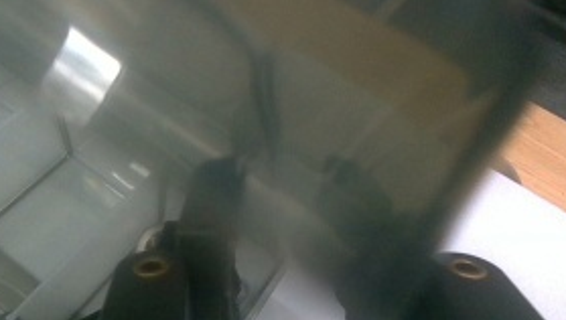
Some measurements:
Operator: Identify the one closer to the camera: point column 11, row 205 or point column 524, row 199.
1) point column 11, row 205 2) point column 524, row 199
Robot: 1)
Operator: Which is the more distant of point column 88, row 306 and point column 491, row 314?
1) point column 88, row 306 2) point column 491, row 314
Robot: 1)
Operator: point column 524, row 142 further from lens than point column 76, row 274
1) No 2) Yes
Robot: 2)
